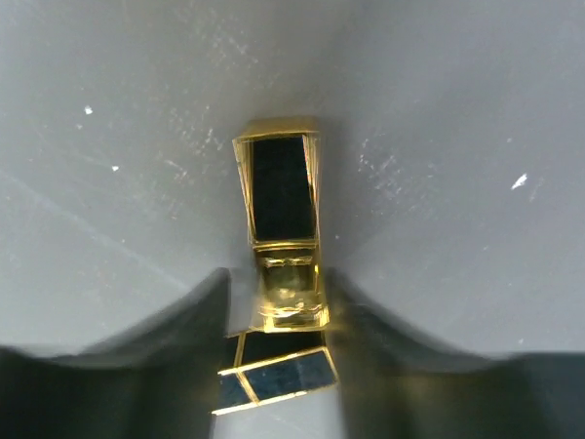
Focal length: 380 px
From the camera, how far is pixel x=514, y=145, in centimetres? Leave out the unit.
13.6
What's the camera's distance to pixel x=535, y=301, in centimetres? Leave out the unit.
16.4
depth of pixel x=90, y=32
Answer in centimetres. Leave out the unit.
12.1
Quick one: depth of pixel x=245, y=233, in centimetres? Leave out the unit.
15.0
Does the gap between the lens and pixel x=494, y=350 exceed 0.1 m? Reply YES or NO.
YES
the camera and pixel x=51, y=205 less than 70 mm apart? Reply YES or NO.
NO
